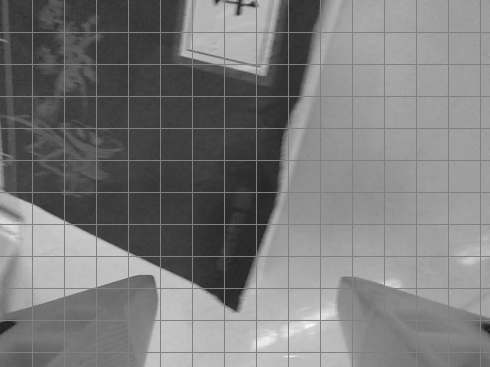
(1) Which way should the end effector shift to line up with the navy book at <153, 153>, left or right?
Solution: Left.
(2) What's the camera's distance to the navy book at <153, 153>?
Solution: Approximately 4.6 in.
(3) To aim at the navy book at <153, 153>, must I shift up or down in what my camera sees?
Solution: Up.
